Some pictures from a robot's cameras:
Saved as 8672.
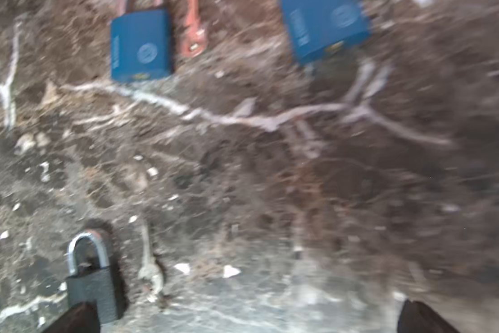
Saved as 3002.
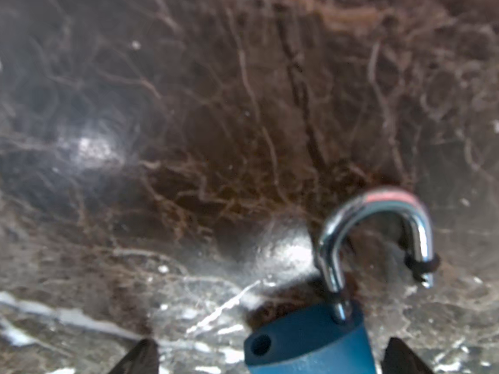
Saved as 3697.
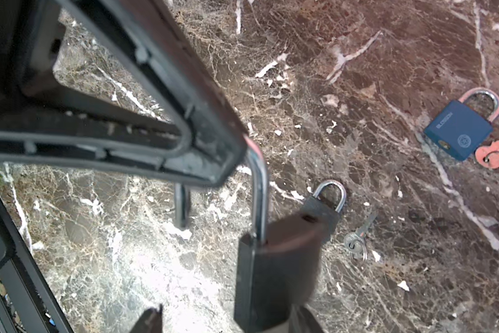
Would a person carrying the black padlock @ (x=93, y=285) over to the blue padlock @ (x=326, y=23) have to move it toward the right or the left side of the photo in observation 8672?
right
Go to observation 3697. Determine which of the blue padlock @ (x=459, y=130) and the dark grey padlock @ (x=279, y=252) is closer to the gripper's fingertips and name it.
dark grey padlock
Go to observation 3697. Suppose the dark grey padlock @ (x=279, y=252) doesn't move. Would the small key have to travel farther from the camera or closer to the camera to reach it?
closer
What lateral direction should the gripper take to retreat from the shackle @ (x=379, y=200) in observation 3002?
left
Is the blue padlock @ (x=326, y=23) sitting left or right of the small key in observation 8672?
right
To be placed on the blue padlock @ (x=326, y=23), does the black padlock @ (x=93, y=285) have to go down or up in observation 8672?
up
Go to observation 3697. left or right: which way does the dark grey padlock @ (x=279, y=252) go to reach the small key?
right
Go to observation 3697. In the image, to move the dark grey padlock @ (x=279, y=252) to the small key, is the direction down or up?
up
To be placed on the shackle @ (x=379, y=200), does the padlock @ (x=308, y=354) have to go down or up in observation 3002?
up
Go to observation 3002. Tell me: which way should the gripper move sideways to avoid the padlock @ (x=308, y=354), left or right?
left
